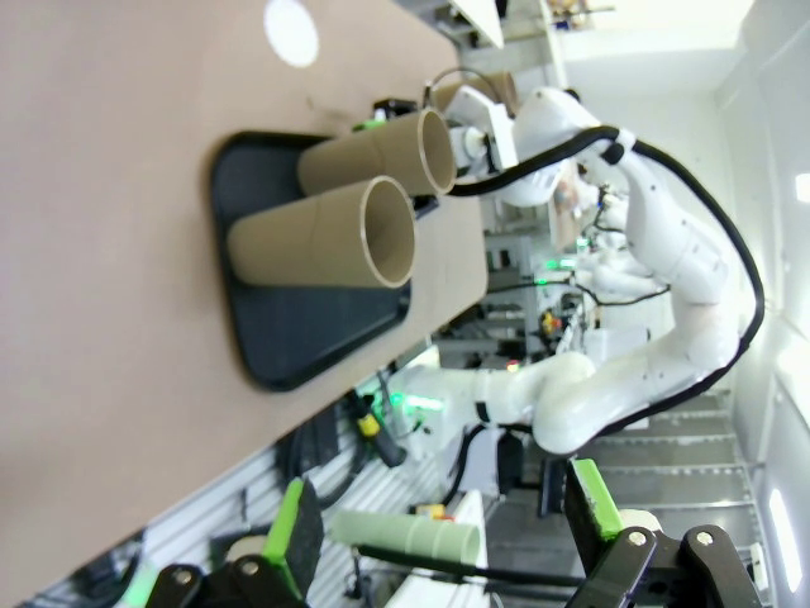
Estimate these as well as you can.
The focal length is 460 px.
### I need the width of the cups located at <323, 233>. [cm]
7.4 centimeters.

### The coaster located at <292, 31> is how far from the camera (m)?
0.472 meters.

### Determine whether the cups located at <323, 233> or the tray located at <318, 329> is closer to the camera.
The cups.

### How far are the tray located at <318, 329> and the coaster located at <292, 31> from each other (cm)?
36.2 centimeters.

